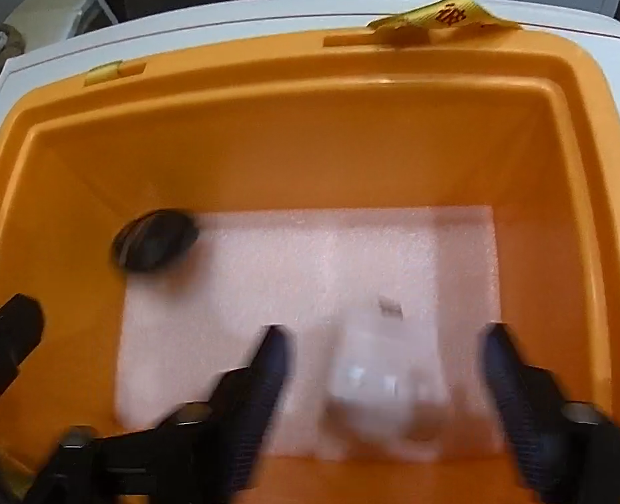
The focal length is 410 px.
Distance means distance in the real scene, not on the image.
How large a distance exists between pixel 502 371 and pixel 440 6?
11.1cm

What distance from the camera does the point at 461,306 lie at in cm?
22.8

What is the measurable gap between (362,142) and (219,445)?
149mm

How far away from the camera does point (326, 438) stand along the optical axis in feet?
0.744

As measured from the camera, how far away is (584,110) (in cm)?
11.4

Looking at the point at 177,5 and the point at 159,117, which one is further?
the point at 177,5

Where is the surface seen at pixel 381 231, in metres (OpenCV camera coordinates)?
(0.044, -0.012, 0.252)

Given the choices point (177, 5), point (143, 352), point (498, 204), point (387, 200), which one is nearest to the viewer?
point (498, 204)

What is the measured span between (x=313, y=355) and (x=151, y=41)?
369 mm

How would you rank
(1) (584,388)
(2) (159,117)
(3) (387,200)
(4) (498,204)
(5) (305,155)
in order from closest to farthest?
(1) (584,388)
(2) (159,117)
(5) (305,155)
(4) (498,204)
(3) (387,200)

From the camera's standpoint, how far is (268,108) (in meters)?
0.166

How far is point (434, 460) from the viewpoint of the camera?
20.6 centimetres

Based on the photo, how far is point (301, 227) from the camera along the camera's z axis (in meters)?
0.264

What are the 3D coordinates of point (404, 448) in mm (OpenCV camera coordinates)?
(50, 114, 213)

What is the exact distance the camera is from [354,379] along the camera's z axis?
0.740ft

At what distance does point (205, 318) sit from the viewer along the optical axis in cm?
26.3

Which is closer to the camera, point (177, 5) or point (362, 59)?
point (362, 59)

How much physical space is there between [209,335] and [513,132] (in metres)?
0.213

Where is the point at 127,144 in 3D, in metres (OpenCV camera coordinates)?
(-0.098, -0.054, 0.198)

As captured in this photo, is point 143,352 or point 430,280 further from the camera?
point 143,352

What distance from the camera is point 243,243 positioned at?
0.889ft

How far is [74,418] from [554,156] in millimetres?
294

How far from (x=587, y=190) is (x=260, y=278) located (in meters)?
0.196
